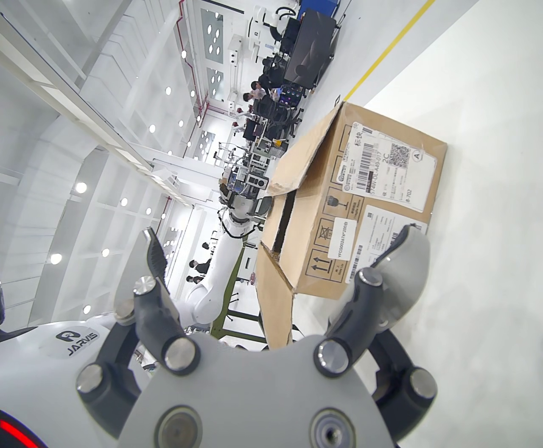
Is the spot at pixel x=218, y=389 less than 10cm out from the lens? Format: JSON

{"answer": true}

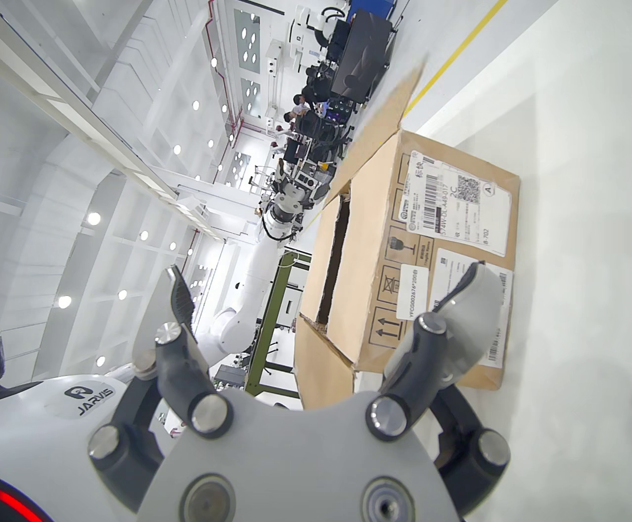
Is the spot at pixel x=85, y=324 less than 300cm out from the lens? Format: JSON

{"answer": false}

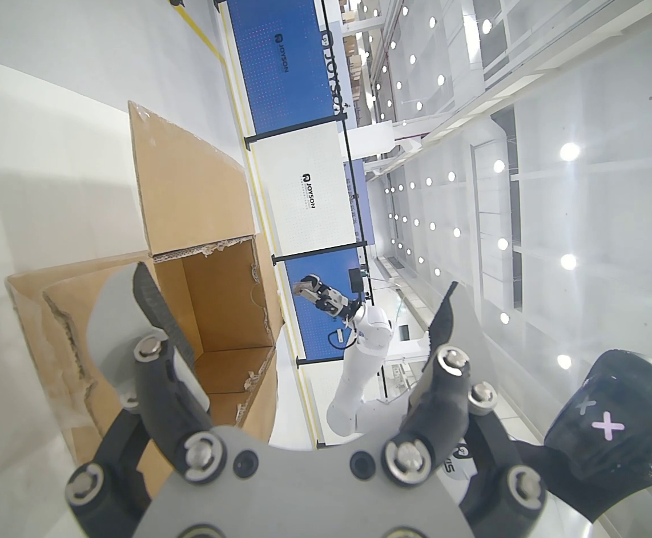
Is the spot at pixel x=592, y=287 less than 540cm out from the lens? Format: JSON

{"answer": true}

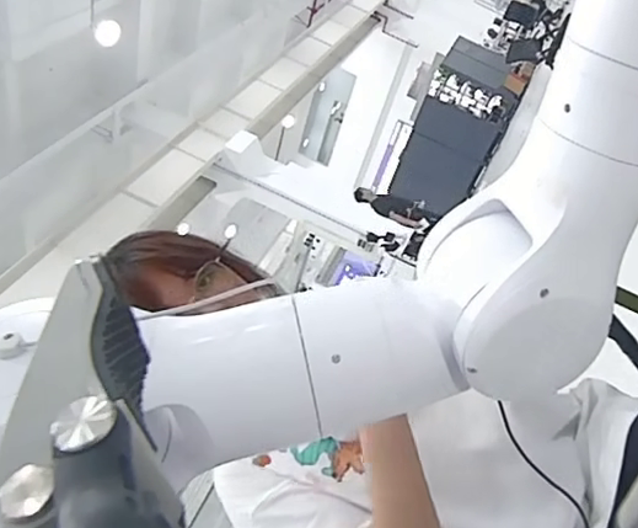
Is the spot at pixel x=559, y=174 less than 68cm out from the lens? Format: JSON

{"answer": true}

